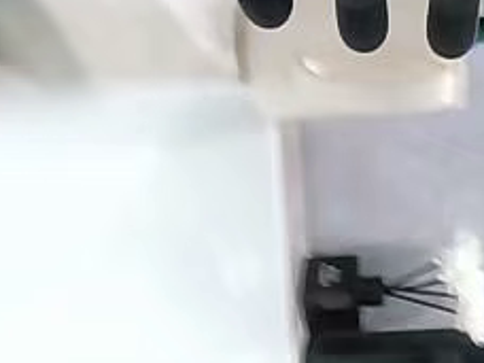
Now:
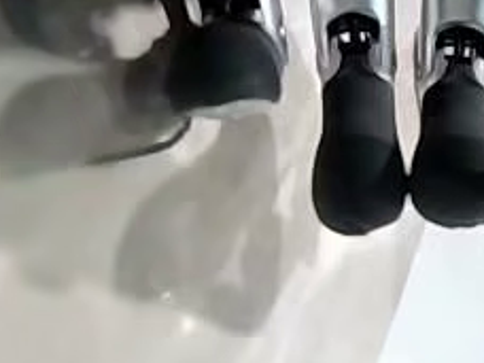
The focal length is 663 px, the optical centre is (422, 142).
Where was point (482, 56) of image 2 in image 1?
out of view
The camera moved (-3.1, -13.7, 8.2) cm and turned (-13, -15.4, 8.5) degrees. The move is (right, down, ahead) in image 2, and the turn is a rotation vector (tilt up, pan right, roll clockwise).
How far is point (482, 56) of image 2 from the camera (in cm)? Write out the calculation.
Same point in image 1: out of view, so can't triangulate
Estimated depth ≈ 14.0 cm
